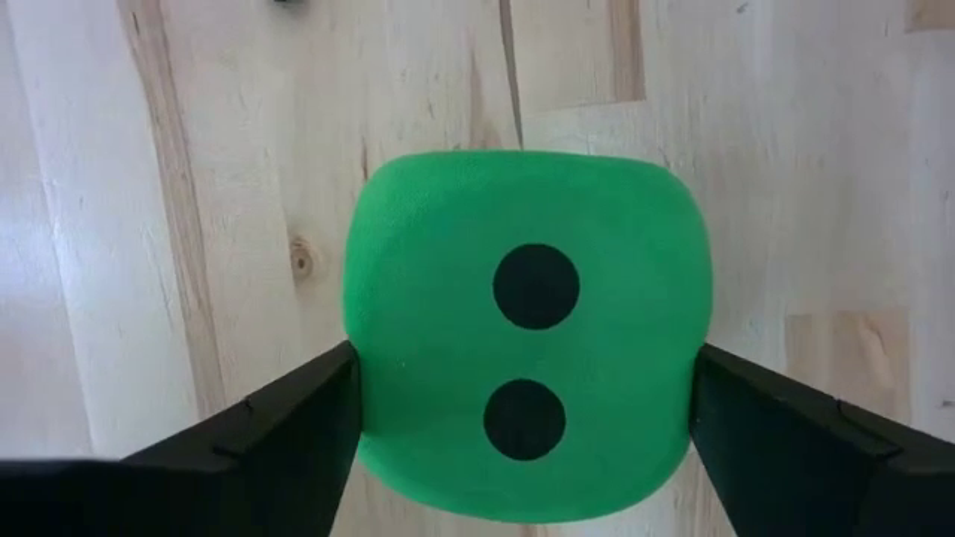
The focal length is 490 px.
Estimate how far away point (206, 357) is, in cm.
17.9
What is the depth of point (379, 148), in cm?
17.0
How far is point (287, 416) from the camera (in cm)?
7.0
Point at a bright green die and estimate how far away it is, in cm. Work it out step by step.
Location: (521, 328)
Endpoints: (349, 337), (705, 337)
Size in the image = 705 - 349 = 356 px
Real size ~ 7.1 cm
Depth = focal length * real size / size in the image = 490 * 7.1 / 356 = 9.8 cm
